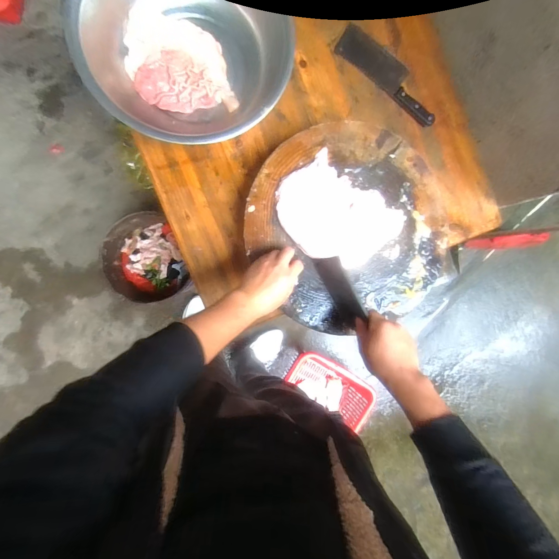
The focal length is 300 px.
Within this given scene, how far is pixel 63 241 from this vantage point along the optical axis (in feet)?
3.85

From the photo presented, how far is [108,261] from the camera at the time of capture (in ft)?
3.08

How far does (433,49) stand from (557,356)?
162.0 centimetres

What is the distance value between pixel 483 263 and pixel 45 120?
1922 mm

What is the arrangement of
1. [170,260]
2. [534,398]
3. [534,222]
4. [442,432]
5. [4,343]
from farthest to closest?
[534,398]
[534,222]
[4,343]
[170,260]
[442,432]

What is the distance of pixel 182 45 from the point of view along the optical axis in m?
0.60

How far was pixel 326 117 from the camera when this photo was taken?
0.67 meters

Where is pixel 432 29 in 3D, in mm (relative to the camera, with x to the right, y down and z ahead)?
(339, -553, 657)

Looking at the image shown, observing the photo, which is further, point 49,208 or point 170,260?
point 49,208

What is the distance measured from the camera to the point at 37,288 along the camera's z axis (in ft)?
3.78

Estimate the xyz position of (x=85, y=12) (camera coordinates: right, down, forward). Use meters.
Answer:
(-0.334, -0.460, 0.512)

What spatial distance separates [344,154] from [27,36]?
1.41m

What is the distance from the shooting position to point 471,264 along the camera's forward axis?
1353 mm

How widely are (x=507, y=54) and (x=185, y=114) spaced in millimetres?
645

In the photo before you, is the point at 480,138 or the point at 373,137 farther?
the point at 480,138

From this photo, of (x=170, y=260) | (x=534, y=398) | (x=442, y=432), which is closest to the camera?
(x=442, y=432)

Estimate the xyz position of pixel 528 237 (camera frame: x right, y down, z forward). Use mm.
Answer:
(1063, -180, 1268)

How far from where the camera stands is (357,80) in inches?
26.09

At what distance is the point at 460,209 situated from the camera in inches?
27.95

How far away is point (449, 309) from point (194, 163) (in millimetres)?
1289

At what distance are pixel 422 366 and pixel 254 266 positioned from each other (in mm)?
1223

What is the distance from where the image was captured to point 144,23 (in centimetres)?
57.5

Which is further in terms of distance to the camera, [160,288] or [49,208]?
[49,208]
